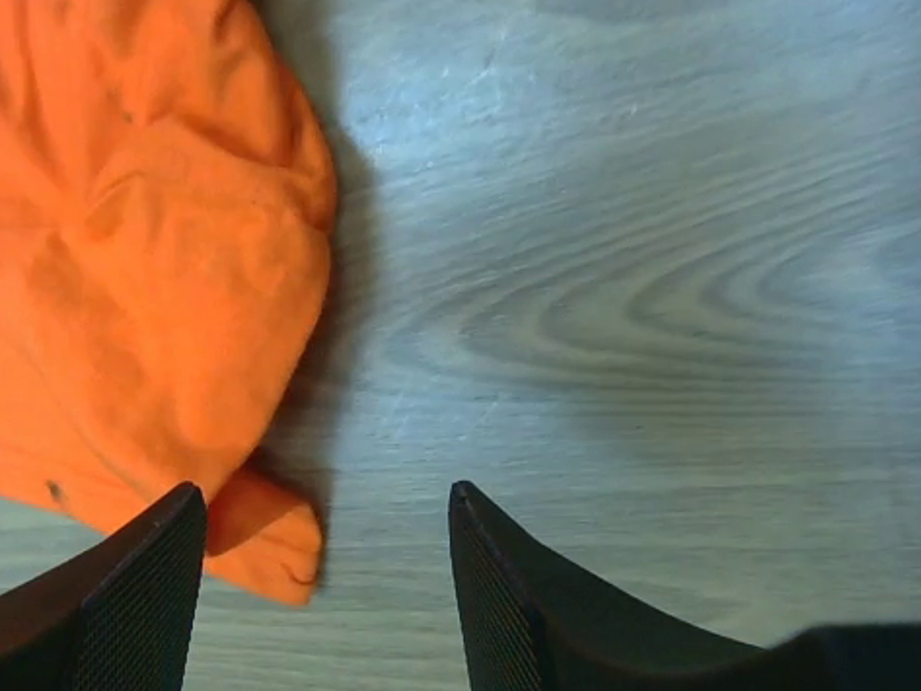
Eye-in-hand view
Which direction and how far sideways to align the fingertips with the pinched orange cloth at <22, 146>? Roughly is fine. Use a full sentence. The left-right offset of the pinched orange cloth at <22, 146> with respect to the end effector is 92 millimeters left.
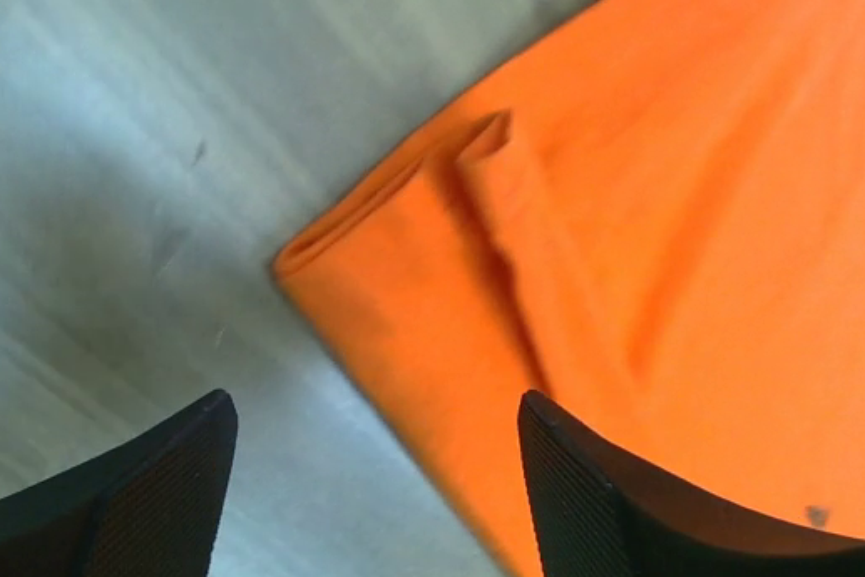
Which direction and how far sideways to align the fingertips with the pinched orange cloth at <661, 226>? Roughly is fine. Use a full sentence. The left-right offset of the pinched orange cloth at <661, 226> with respect to the end effector is 99 millimeters right.
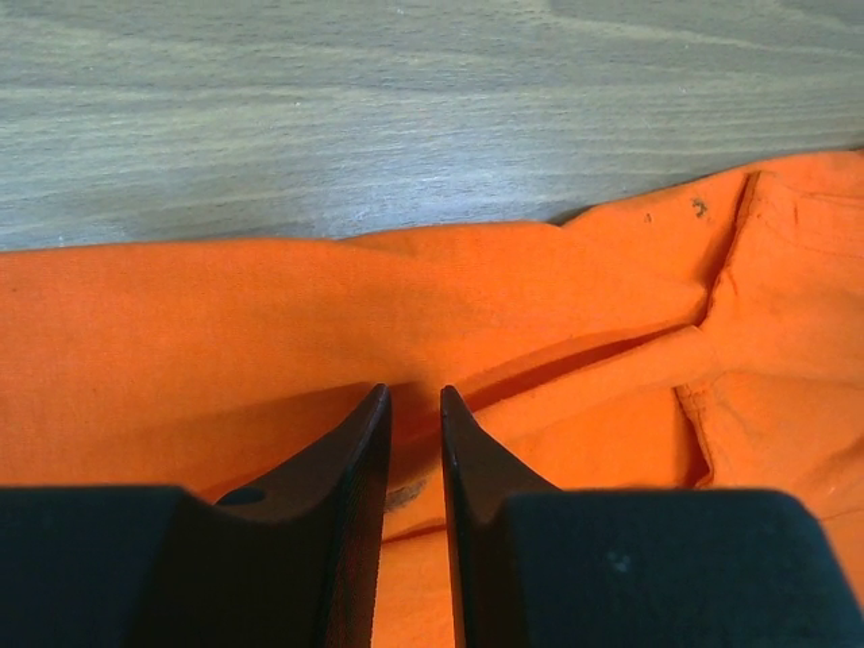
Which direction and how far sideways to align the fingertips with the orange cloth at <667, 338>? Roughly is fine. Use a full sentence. The left-right offset of the orange cloth at <667, 338> with respect to the end effector is 88 millimeters right.
